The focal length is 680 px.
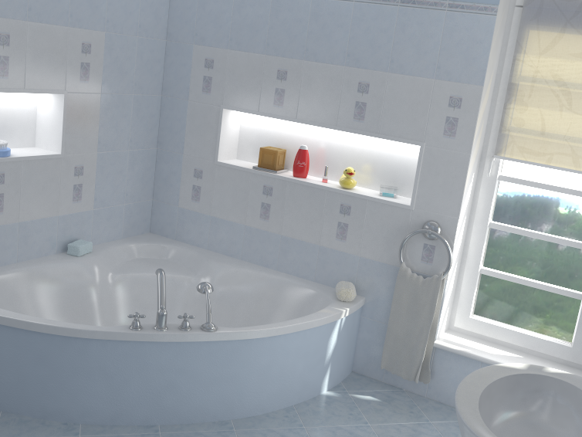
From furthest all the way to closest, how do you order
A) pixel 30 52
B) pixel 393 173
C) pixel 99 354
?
pixel 393 173 → pixel 30 52 → pixel 99 354

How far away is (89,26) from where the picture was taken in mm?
3673

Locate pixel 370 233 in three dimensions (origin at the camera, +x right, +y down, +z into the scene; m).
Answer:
(0.43, 0.08, 3.70)

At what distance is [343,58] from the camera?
11.9ft

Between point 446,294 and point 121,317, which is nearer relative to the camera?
point 446,294

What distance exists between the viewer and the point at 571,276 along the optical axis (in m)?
3.40

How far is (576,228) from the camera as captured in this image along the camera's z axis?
3.35 metres

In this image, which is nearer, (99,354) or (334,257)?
(99,354)

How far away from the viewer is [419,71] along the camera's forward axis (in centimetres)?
344

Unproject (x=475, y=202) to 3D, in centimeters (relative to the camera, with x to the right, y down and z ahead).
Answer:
(98, -8, 360)

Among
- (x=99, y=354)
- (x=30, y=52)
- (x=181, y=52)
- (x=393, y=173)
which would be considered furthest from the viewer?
(x=181, y=52)

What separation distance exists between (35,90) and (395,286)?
2083 mm

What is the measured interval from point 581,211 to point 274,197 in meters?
1.67

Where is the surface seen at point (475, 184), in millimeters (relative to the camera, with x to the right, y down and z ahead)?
(979, -182, 3583)

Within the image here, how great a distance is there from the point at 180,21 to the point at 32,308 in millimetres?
1859

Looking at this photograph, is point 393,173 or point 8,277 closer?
point 8,277

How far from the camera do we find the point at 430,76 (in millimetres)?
3415

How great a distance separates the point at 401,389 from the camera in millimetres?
3728

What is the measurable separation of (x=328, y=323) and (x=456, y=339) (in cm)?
73

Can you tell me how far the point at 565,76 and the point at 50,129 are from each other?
8.72 feet

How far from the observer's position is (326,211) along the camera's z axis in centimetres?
381

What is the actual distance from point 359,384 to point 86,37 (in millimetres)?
2366

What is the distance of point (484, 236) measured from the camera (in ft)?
11.7
